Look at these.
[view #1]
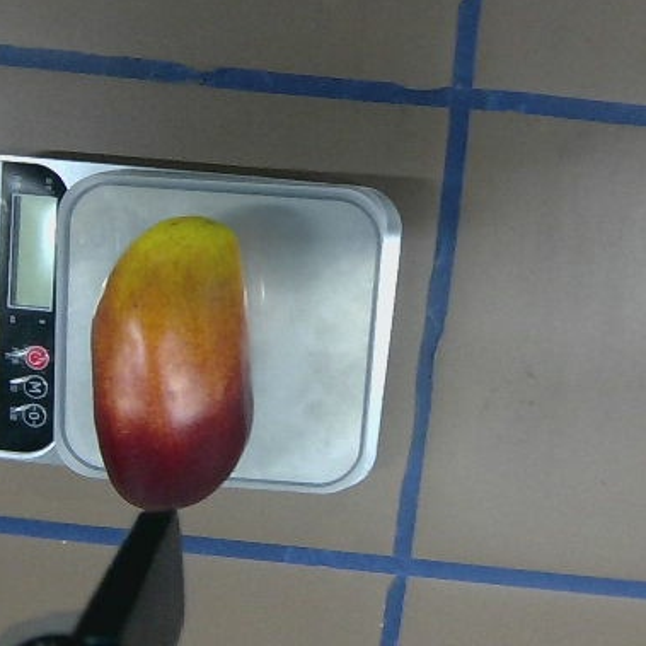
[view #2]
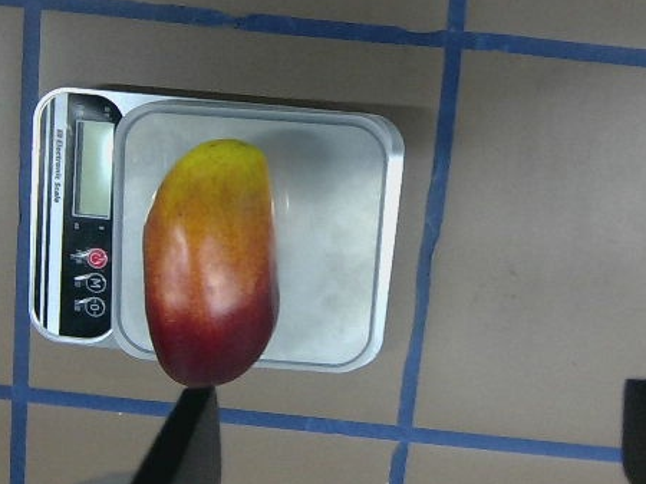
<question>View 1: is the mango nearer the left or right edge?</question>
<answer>Left</answer>
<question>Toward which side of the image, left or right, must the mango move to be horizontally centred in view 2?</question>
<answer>Right</answer>
